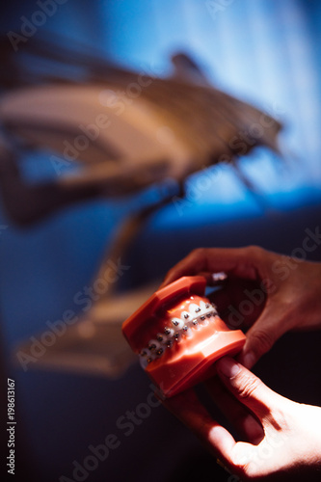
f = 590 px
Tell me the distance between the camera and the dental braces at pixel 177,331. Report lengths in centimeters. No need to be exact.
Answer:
Somewhere near 32 cm.
